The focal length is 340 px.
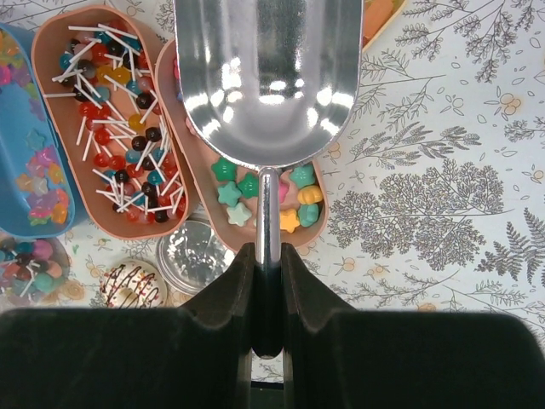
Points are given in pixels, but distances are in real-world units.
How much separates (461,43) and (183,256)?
0.319 meters

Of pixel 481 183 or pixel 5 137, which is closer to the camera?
pixel 481 183

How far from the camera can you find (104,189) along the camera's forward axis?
32.2 cm

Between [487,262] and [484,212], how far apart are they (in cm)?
5.1

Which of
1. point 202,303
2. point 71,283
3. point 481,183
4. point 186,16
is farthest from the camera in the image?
point 71,283

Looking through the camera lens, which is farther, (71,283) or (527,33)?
(71,283)

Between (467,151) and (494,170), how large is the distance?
0.096ft

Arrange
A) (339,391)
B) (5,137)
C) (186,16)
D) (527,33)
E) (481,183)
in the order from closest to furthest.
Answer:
(339,391)
(186,16)
(527,33)
(481,183)
(5,137)

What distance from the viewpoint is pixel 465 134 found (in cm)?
28.0

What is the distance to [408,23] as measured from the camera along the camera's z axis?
260mm

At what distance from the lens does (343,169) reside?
0.998 ft

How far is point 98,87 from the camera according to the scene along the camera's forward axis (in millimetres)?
295

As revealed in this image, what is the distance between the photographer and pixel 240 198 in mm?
319

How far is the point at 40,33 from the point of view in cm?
26.0

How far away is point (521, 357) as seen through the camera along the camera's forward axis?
3.1cm

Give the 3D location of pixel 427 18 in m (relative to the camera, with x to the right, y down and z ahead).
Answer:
(0.121, -0.148, 0.257)

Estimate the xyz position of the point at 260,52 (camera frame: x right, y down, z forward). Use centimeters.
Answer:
(-0.5, -5.6, 11.9)

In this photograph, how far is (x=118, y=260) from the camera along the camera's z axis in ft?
1.217

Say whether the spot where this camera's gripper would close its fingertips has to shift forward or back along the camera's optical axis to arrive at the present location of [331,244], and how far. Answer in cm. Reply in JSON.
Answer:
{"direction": "forward", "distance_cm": 18.0}

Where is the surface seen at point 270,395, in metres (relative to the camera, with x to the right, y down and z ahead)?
(-0.003, 0.229, 0.406)

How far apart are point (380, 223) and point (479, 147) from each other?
0.105m

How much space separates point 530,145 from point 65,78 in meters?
0.400

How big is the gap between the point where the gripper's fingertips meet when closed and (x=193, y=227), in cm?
21.0

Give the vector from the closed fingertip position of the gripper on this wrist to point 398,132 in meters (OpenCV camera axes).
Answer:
(0.109, -0.084, 0.138)

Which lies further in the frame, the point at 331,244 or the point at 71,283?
the point at 71,283

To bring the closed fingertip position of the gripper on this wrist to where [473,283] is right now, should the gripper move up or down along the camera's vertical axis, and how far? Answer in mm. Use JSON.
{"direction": "down", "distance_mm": 54}

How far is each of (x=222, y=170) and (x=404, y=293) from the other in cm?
21.6
